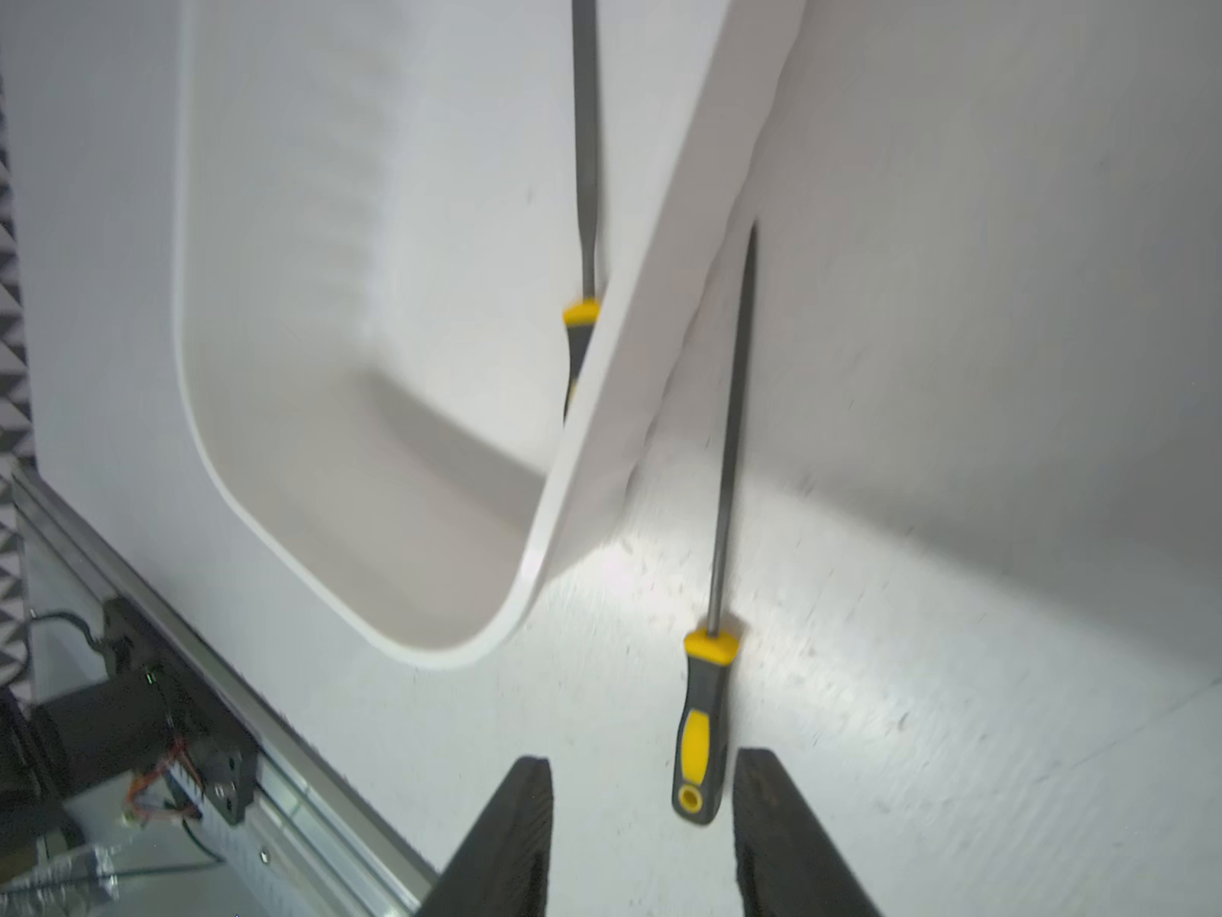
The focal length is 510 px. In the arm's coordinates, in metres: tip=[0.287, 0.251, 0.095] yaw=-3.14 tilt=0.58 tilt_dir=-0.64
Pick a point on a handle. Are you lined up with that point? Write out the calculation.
Handle: at (696, 738)
Where the gripper would land: (706, 608)
Error right in the image ≈ -0.002 m
Error up in the image ≈ -0.041 m
Image right, in the arm's axes = (cos(yaw), sin(yaw)) = (cos(-3.14), sin(-3.14)) = (-1.000, -0.002)
Image up, in the arm's axes = (-sin(yaw), cos(yaw)) = (0.002, -1.000)
Move = error right × image right + error up × image up = -0.002 × (-1.000, -0.002) + (-0.041) × (0.002, -1.000) = (0.002, 0.041) m
Goal = tip + move = (0.287, 0.251) + (0.002, 0.041) = (0.289, 0.292) m
Distance to move = √(0.002² + 0.041²) = 0.041 m
Lined up (within 0.02 m)? 0.041 ≥ 0.02, so no
